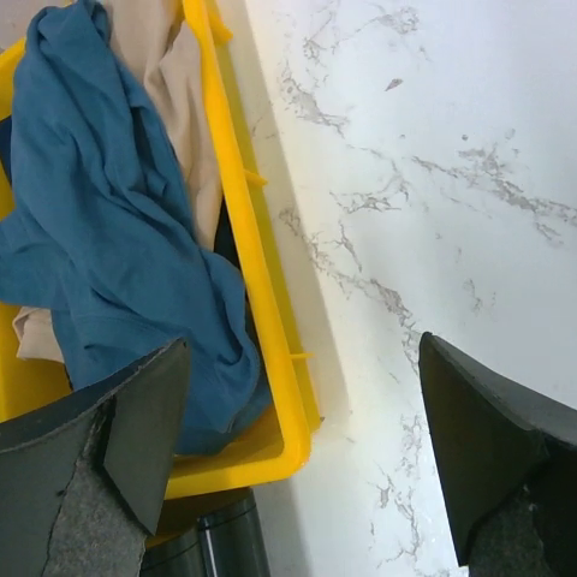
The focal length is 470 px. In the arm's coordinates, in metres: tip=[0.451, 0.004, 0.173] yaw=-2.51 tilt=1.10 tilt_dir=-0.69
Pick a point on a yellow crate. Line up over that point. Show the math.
Yellow crate: pixel (274, 447)
Where the gripper would land: (414, 357)
Offset right in the image ≈ -0.077 m
Offset up in the image ≈ -0.053 m
Image right, in the arm's axes = (cos(yaw), sin(yaw)) = (cos(-2.51), sin(-2.51)) = (-0.807, -0.590)
Image up, in the arm's axes = (-sin(yaw), cos(yaw)) = (0.590, -0.807)
Move = offset right * image right + offset up * image up = -0.077 * (-0.807, -0.590) + (-0.053) * (0.590, -0.807) = (0.031, 0.088) m
Goal = tip + move = (0.451, 0.004) + (0.031, 0.088) = (0.482, 0.092) m
Length of the move = sqrt(0.031^2 + 0.088^2) = 0.093 m
Lined up to begin with (within 0.02 m)? 0.093 >= 0.02, so no
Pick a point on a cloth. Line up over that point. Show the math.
Cloth: pixel (96, 247)
Where the gripper would land: (414, 357)
Offset right in the image ≈ -0.167 m
Offset up in the image ≈ 0.066 m
Image right, in the arm's axes = (cos(yaw), sin(yaw)) = (cos(-2.51), sin(-2.51)) = (-0.807, -0.590)
Image up, in the arm's axes = (-sin(yaw), cos(yaw)) = (0.590, -0.807)
Move = offset right * image right + offset up * image up = -0.167 * (-0.807, -0.590) + 0.066 * (0.590, -0.807) = (0.174, 0.045) m
Goal = tip + move = (0.451, 0.004) + (0.174, 0.045) = (0.625, 0.049) m
Length of the move = sqrt(0.174^2 + 0.045^2) = 0.180 m
Lined up to begin with (within 0.02 m)? 0.180 >= 0.02, so no
